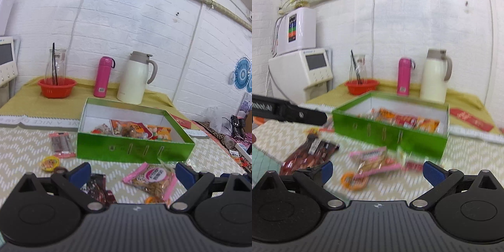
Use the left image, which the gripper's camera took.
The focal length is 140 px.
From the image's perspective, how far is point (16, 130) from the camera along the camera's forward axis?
0.32 metres

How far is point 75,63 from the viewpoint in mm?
655

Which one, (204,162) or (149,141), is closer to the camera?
(149,141)

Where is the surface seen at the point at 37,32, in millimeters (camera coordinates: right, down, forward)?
(-456, -468, 509)

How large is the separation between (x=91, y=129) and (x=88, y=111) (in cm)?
8.5

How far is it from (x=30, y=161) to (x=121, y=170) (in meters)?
0.20

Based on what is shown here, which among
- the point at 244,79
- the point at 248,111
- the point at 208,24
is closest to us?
the point at 208,24

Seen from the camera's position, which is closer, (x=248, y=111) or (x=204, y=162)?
(x=204, y=162)

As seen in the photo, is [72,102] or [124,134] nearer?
[124,134]

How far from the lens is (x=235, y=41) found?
2.460 ft

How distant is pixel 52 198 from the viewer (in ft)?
0.20

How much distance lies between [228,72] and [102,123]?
42.43 inches

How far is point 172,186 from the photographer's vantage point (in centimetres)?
24.4

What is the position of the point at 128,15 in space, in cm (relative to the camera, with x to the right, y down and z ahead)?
(-0.2, -57.0, 58.2)

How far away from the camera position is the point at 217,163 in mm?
396

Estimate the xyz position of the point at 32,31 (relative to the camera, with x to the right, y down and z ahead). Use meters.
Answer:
(-0.485, -0.473, 0.497)

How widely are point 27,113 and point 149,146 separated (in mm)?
406

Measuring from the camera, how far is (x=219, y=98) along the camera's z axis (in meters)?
0.99

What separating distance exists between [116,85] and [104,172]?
0.57 meters

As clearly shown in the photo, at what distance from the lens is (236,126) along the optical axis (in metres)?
0.95

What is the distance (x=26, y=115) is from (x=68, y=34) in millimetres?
453

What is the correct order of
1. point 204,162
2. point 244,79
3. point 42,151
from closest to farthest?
point 42,151 < point 204,162 < point 244,79

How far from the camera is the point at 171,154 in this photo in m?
0.33
